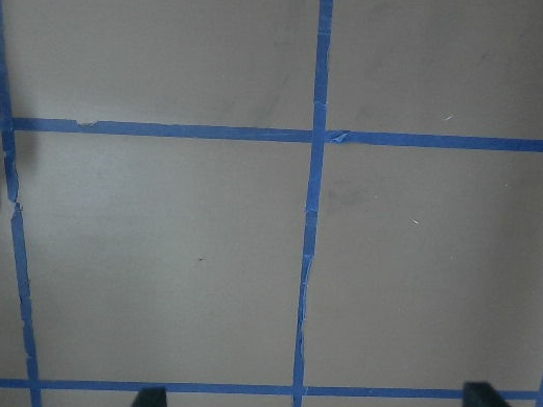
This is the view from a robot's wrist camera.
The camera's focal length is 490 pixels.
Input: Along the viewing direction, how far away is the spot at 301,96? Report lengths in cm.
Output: Approx. 37.8 cm
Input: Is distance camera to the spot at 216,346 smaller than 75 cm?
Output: Yes
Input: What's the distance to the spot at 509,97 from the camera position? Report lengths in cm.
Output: Approx. 38.2 cm
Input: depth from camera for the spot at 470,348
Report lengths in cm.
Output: Approx. 44.0 cm
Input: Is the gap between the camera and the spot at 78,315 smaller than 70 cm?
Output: Yes
